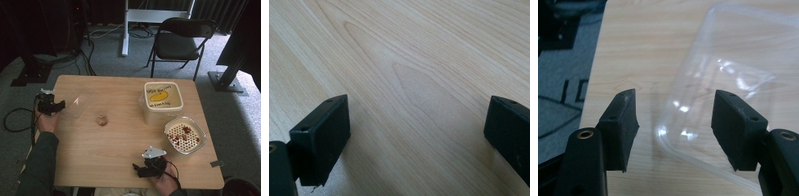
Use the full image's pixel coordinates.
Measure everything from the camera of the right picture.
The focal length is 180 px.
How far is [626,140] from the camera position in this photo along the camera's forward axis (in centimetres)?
8.3

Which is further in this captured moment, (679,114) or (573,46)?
(573,46)

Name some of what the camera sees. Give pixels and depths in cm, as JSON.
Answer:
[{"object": "lid", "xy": [699, 98], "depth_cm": 20.5}]

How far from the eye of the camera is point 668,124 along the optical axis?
0.188 meters

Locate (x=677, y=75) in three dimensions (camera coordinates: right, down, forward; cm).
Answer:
(1.0, -2.8, 22.1)

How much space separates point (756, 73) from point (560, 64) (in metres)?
1.128

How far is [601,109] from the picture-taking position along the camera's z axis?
7.63 inches

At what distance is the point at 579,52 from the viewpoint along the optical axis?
3.535 feet

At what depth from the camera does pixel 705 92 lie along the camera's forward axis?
20.9 centimetres

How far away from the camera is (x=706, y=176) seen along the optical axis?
0.164 m

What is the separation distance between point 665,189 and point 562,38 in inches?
50.73

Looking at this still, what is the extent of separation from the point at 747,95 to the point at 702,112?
2.30 inches

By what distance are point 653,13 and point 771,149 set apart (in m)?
0.268

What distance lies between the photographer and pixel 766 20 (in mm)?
278

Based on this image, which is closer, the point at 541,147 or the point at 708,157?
the point at 708,157

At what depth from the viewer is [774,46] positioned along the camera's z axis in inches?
9.84

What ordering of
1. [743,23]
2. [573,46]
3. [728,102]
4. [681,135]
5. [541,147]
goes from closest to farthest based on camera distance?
[728,102] < [681,135] < [743,23] < [541,147] < [573,46]

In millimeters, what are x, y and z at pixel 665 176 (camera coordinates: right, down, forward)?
(-3, 72, 163)
